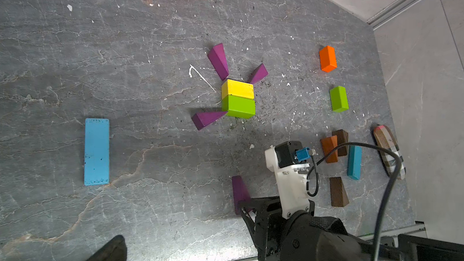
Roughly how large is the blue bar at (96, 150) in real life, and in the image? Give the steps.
Real size ≈ 8.5 cm
Edge pixels: (96, 118), (96, 184)
Apparent size = 184 - 118 = 66 px
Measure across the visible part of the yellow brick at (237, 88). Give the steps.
Real size ≈ 6.4 cm
Edge pixels: (221, 88), (253, 89)
Apparent size = √((253 - 221)² + (89 - 88)²) = 32 px
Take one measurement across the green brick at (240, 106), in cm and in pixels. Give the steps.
Real size ≈ 6.5 cm
Edge pixels: (222, 104), (255, 109)
Apparent size = √((255 - 222)² + (109 - 104)²) = 33 px
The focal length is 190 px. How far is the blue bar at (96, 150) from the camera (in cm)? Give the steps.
Distance = focal length × real size / apparent size = 190 × 8.5 / 66 = 24.5 cm
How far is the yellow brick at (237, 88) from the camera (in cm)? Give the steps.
Distance = focal length × real size / apparent size = 190 × 6.4 / 32 = 38.0 cm
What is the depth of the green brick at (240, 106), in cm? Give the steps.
Distance = focal length × real size / apparent size = 190 × 6.5 / 33 = 37.4 cm
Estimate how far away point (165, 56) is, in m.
0.351
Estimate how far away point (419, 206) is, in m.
0.642
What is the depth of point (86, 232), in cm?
25.3
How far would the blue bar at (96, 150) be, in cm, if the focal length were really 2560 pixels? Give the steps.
Distance = focal length × real size / apparent size = 2560 × 8.5 / 66 = 329.7 cm
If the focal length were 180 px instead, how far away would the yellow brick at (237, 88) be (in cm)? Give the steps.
Distance = focal length × real size / apparent size = 180 × 6.4 / 32 = 36.0 cm
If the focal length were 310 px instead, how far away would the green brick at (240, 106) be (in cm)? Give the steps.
Distance = focal length × real size / apparent size = 310 × 6.5 / 33 = 61.1 cm
